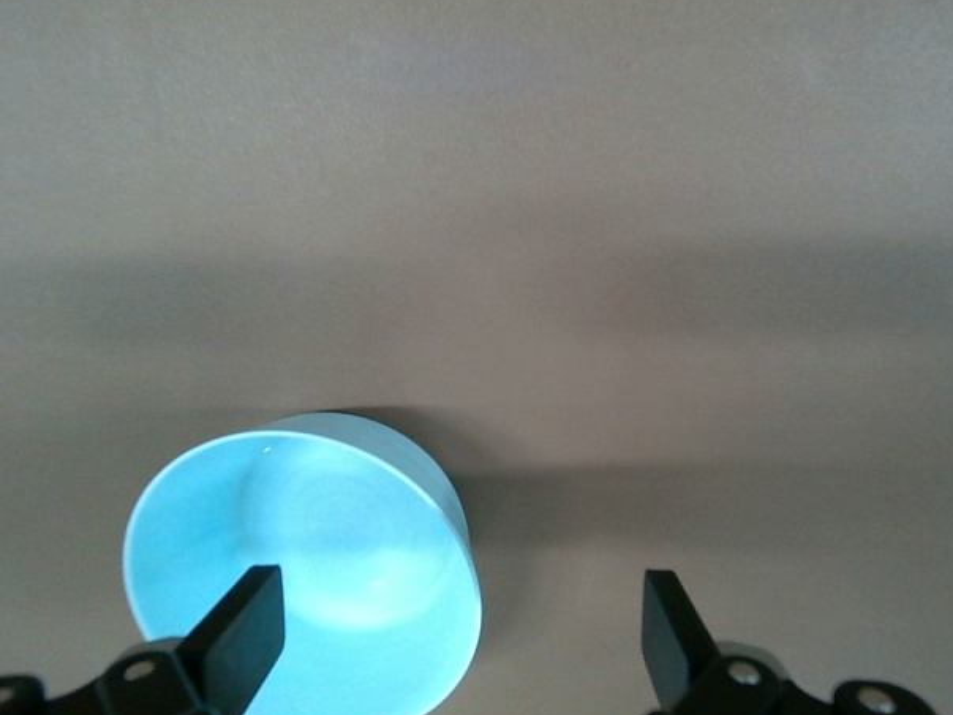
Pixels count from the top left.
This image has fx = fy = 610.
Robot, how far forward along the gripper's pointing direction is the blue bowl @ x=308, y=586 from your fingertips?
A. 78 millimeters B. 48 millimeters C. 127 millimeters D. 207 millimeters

A.

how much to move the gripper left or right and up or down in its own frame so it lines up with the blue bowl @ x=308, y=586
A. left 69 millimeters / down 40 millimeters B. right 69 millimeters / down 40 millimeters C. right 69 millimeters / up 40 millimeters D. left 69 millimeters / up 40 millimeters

A.

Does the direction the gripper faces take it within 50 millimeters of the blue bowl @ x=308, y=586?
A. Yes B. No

B.

